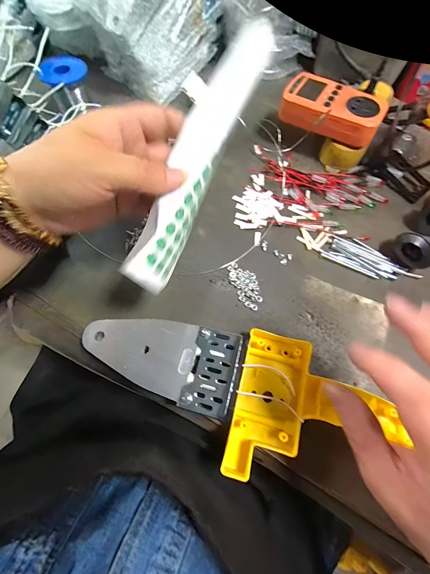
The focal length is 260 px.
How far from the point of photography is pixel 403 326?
0.15 metres

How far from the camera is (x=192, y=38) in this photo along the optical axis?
16.08 inches

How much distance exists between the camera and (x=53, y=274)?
306mm

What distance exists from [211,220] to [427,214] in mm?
281

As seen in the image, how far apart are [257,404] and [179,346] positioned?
9.5cm

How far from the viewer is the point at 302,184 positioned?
36.6 cm

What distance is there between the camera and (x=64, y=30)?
0.43 meters

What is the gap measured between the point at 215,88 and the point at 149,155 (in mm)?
70

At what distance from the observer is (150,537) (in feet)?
0.52

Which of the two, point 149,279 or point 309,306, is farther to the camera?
point 309,306

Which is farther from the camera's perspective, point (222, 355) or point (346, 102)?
point (346, 102)

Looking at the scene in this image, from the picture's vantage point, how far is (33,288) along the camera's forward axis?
29.6 cm

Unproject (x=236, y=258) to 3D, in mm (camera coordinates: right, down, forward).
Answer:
(26, -35, 324)

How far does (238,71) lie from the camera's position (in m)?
0.20

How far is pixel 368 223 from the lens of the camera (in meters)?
0.35

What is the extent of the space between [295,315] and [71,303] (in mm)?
250

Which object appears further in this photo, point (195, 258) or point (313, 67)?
point (313, 67)

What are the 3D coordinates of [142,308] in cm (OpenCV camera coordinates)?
(-8.1, 2.4, 29.6)

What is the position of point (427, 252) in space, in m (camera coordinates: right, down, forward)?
(0.253, -0.041, 0.313)

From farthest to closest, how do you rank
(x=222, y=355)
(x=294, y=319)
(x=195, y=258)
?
(x=195, y=258)
(x=294, y=319)
(x=222, y=355)

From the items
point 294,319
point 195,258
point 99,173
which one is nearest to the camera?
point 99,173

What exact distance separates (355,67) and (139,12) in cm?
36.2

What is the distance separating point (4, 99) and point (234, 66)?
0.724 feet
